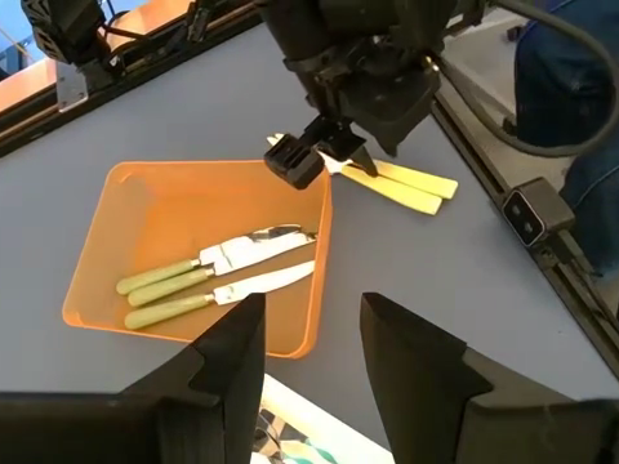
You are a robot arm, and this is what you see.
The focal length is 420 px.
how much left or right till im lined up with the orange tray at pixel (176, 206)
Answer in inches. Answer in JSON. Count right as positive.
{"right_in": -5.1}
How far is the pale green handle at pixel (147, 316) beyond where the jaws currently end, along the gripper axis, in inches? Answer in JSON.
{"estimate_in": 11.7}
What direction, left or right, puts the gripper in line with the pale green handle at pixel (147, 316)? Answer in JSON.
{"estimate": "left"}
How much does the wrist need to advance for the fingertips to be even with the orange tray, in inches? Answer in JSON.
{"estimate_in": 15.5}
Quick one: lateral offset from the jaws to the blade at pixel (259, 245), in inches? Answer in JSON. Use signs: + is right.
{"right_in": -1.0}
